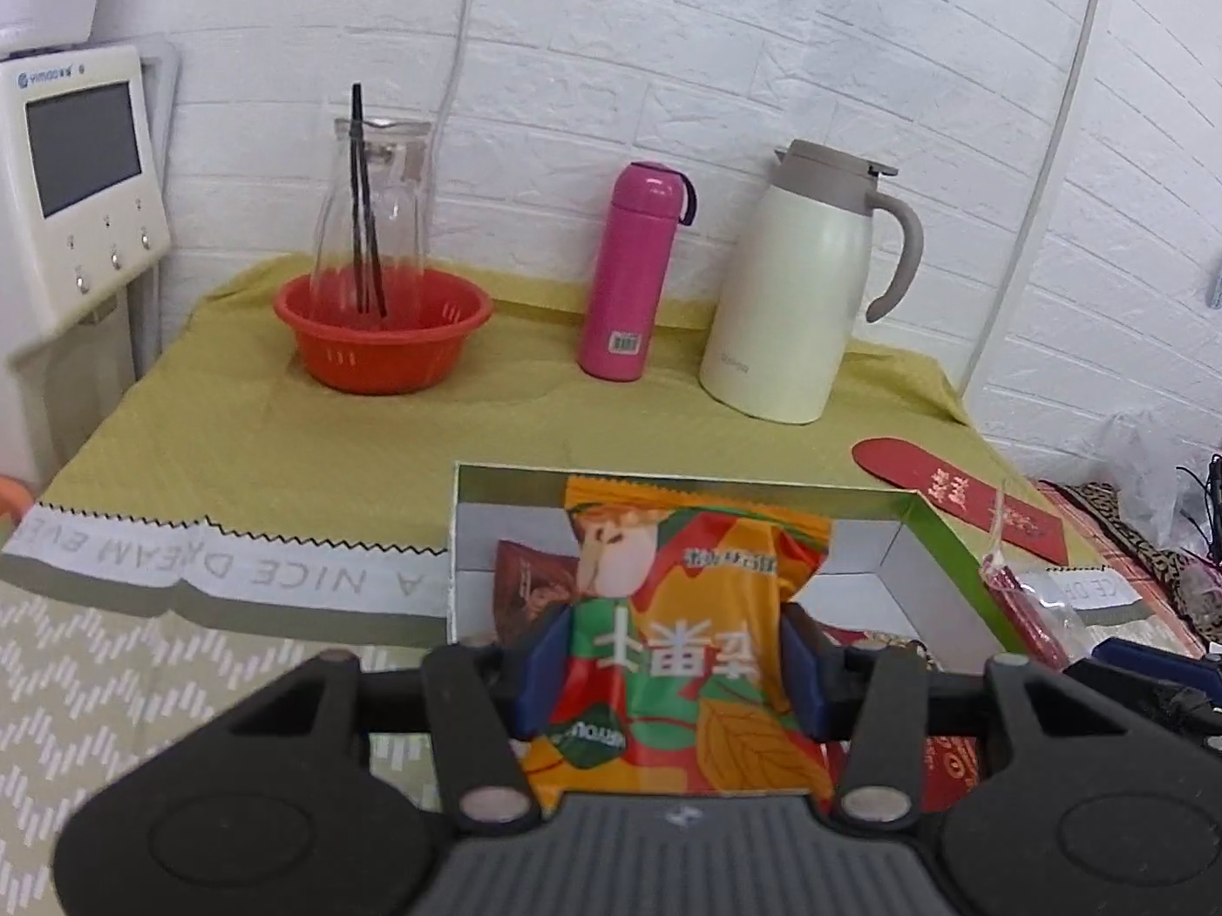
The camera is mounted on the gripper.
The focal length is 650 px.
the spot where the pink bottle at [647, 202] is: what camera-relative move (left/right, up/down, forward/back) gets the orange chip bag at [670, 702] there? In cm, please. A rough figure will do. 3 cm to the left, 27 cm up, 39 cm forward
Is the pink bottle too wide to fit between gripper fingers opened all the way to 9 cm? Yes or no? no
